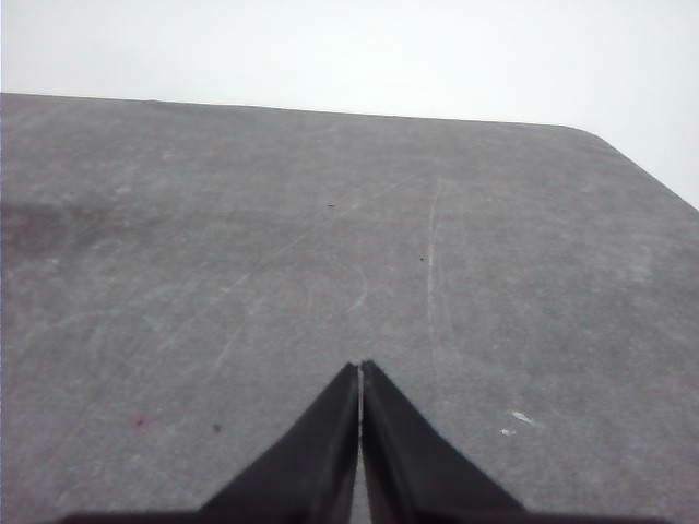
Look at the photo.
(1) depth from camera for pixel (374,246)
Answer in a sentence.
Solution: I'd estimate 0.401 metres.
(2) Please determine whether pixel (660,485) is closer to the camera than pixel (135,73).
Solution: yep
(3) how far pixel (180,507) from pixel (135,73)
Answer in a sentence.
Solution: I get 0.618 metres.
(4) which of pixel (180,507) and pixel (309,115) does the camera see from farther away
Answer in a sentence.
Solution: Pixel (309,115) is the farther one.
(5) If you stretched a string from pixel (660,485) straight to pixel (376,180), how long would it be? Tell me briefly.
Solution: Looks like 0.356 metres.
